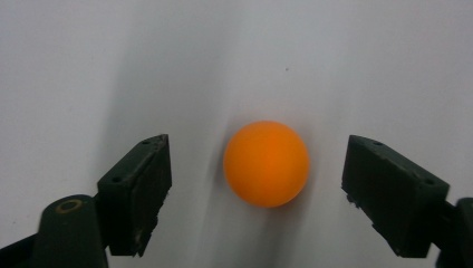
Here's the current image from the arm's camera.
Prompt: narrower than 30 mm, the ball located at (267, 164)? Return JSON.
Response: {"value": false}

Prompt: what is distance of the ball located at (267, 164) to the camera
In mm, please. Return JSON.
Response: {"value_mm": 108}

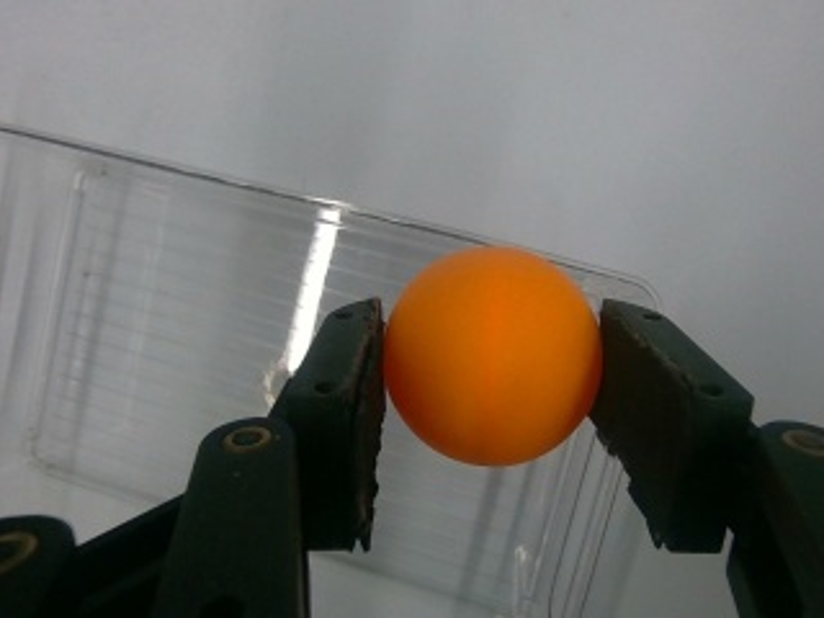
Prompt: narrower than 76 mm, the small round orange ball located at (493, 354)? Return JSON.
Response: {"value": true}

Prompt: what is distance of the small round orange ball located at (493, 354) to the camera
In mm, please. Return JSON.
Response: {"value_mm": 80}

